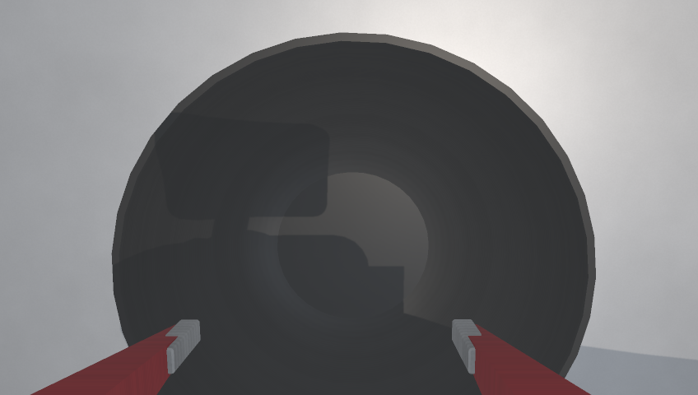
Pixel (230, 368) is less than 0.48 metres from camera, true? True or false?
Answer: true
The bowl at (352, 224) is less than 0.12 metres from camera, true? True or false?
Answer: false
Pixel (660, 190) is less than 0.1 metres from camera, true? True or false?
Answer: false
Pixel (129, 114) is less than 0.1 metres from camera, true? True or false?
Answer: false
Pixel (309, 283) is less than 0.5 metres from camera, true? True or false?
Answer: true
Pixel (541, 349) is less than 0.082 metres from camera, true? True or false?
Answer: false
